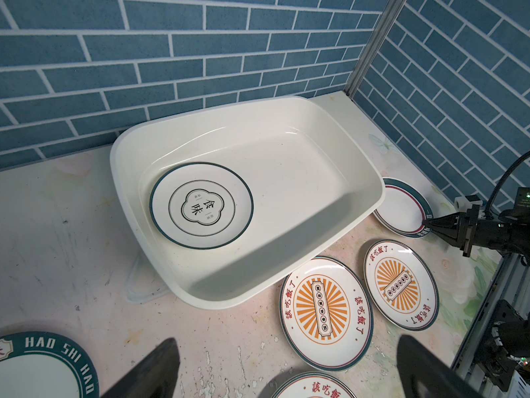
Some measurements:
Work out how far left or right the lettered plate @ (325, 304) is from the claw. Roughly is fine. Spell it out. right by seven centimetres
What is the depth gap between the gripper fingertips and the lettered plate @ (325, 304), along the approach direction only? Roughly is fine. Spell it out. twenty-four centimetres
